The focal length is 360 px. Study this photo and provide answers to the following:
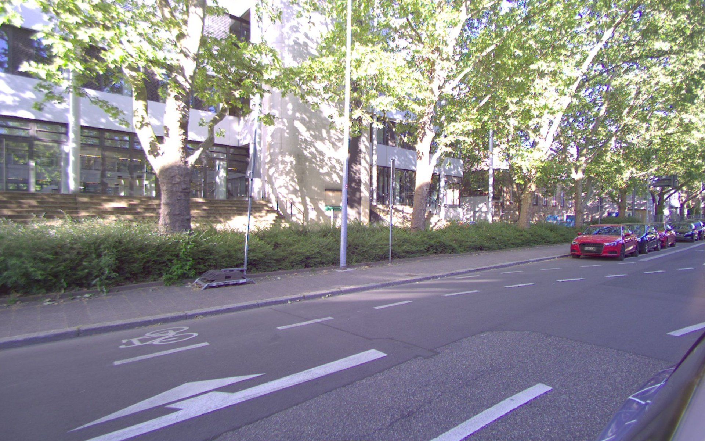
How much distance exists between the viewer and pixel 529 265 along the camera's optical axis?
12334 millimetres

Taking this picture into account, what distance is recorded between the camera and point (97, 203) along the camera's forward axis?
1349cm

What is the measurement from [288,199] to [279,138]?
303 cm

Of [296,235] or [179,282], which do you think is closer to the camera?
[179,282]

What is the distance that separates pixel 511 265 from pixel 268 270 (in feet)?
27.4

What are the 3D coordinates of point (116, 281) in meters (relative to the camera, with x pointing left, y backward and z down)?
(4.44, -7.01, 1.21)

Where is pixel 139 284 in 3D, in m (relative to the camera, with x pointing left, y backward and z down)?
(4.08, -7.12, 1.28)

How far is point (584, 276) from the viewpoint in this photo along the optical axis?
9.67m

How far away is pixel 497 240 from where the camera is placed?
16424 mm

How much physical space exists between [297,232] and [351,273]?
279cm

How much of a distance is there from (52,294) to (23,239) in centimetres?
124

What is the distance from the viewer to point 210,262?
8131mm

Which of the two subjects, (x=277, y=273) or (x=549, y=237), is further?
(x=549, y=237)

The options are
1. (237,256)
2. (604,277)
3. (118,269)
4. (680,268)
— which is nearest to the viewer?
(118,269)

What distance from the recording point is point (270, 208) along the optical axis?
710 inches

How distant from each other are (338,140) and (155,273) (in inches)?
570

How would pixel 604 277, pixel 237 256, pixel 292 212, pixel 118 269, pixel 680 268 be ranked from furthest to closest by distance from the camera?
pixel 292 212 → pixel 680 268 → pixel 604 277 → pixel 237 256 → pixel 118 269

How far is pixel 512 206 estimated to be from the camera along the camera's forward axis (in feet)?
162

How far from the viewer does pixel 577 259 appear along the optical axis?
14.3 meters

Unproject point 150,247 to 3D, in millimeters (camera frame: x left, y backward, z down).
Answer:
(3963, -7323, 593)

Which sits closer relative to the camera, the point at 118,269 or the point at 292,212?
the point at 118,269

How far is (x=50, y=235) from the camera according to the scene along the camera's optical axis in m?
7.01

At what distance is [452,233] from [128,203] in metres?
13.1
